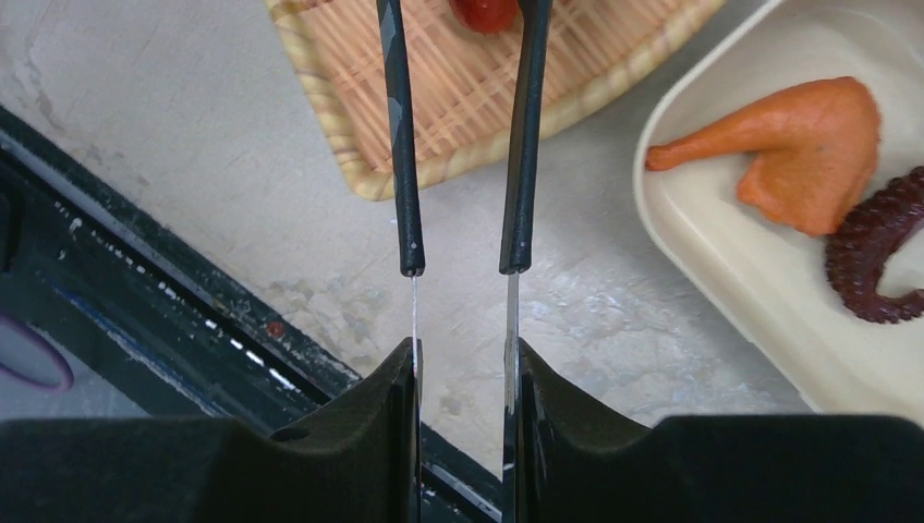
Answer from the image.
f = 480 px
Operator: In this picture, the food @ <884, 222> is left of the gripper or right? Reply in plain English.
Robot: Relative to the gripper, the food @ <884, 222> is on the right.
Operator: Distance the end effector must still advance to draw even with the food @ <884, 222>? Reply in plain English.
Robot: The along-axis distance from the fingertips to the food @ <884, 222> works out to 3.5 cm.
